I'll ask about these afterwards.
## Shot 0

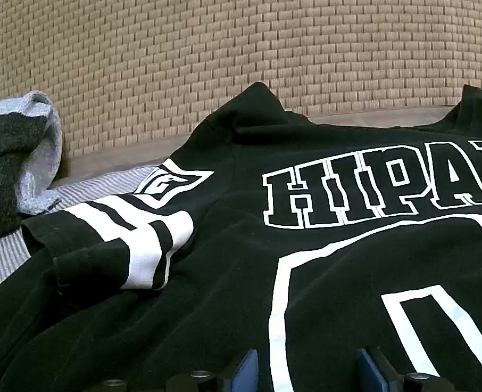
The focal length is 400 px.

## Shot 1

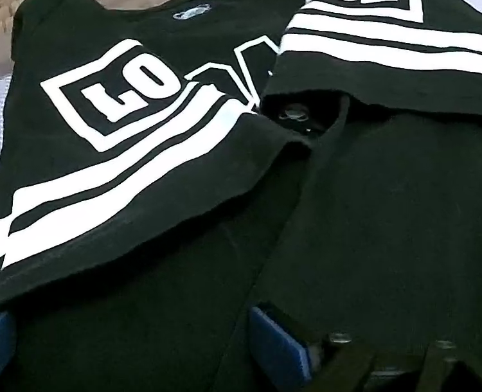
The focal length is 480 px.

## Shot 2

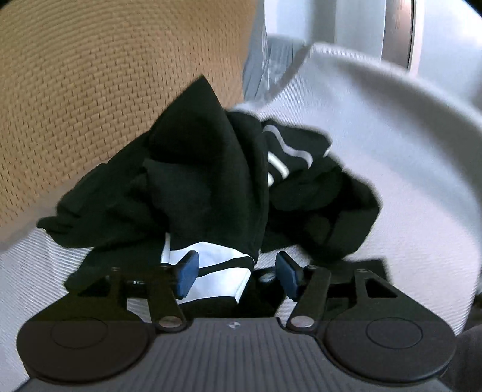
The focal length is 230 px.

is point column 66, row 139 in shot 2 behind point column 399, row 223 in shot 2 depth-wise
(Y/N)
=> Y
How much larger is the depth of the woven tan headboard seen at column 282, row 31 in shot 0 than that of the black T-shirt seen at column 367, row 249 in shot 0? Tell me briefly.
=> Estimated 216 mm.
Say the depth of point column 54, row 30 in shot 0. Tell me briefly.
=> 423 mm from the camera.
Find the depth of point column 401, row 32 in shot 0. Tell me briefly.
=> Roughly 379 mm.
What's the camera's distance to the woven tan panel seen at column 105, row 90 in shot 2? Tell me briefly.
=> Around 278 mm.
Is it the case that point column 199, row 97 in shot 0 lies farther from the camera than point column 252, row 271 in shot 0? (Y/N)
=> Y
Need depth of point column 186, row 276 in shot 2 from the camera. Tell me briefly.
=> The depth is 109 mm.
